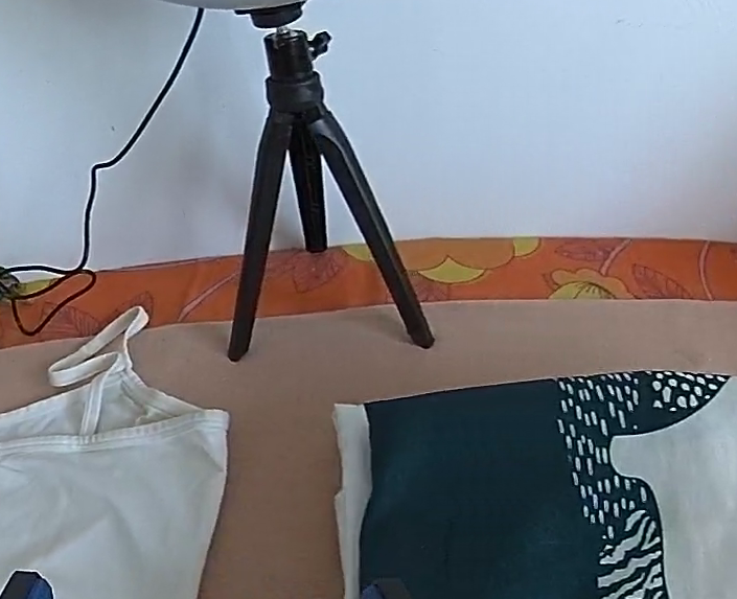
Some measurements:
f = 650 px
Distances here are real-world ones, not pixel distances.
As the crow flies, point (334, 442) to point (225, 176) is 0.233 m.
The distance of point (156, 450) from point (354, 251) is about 0.236 m.
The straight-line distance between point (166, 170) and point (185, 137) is 0.033 m.
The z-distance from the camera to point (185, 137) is 0.460 m.
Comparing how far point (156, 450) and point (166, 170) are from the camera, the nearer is point (156, 450).
